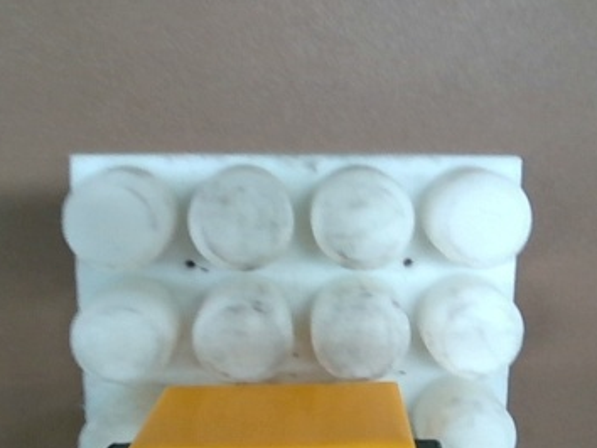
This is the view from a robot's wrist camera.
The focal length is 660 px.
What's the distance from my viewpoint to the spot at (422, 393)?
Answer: Approximately 7.5 inches.
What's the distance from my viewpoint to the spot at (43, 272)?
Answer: Approximately 7.6 inches.
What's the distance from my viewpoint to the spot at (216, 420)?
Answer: Approximately 6.3 inches.
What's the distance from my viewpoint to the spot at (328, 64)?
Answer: Approximately 7.3 inches.
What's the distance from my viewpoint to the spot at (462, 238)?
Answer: Approximately 6.9 inches.
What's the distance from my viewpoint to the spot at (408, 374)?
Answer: Approximately 7.5 inches.
